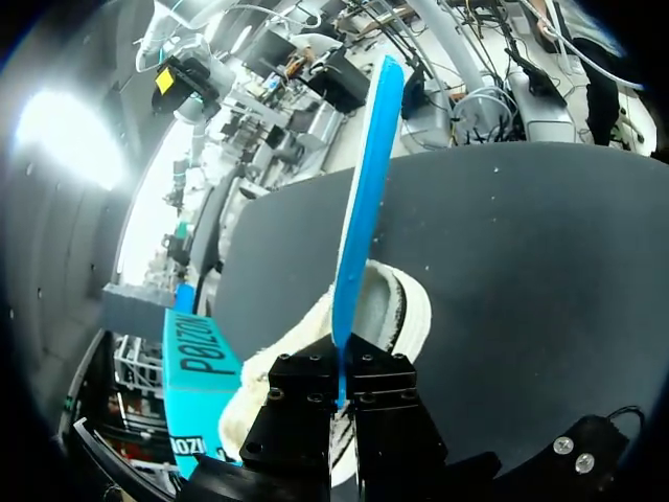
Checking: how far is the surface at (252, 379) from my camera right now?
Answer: 0.4 ft.
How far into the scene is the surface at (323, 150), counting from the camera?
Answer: 5.9 ft.
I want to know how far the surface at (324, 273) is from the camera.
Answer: 0.9 ft.
